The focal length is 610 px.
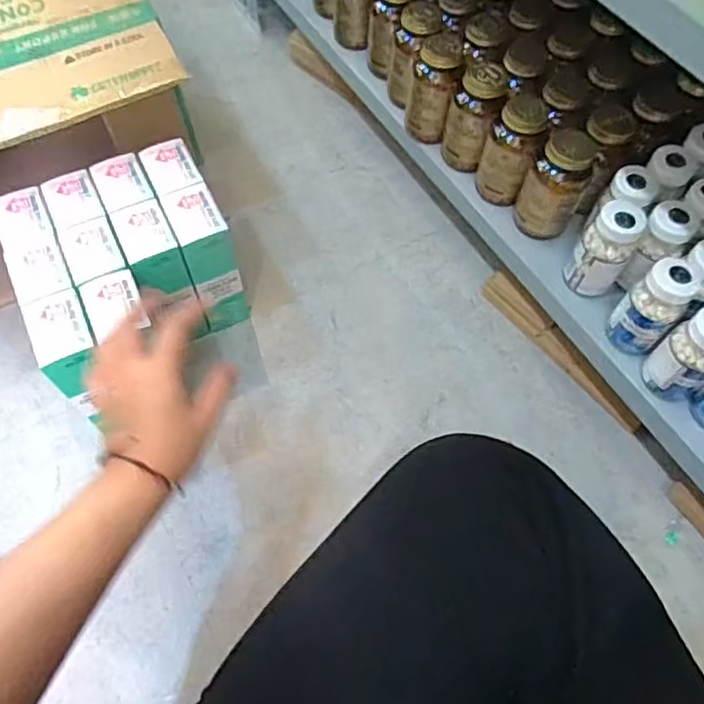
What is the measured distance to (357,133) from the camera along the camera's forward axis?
0.92 metres

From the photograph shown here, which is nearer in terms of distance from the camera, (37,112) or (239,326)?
(37,112)

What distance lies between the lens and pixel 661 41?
405 mm

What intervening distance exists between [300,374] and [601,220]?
367 millimetres

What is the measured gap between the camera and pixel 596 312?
2.064 feet

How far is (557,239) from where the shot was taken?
67.3cm

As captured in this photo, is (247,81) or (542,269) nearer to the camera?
(542,269)

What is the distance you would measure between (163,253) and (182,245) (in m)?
0.02

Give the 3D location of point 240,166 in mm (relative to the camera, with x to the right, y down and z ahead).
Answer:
(-163, -272, 901)

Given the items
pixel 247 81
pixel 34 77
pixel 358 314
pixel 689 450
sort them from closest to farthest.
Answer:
pixel 689 450
pixel 34 77
pixel 358 314
pixel 247 81

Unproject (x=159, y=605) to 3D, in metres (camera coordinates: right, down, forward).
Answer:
(-0.193, 0.254, 0.616)

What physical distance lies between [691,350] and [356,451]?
0.35 meters

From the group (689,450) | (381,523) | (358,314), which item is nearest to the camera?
(381,523)

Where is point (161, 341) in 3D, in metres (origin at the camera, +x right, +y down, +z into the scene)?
(-0.142, -0.008, 0.459)

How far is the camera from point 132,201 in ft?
2.10

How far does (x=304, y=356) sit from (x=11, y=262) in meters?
0.32

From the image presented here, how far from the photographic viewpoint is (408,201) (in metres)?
0.86

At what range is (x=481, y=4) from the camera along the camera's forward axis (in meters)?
0.74

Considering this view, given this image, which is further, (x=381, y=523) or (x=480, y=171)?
(x=480, y=171)

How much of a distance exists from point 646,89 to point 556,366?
0.31m

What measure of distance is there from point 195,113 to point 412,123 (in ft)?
1.25

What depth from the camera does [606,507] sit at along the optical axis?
0.66 meters

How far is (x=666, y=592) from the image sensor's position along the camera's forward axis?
2.045 feet
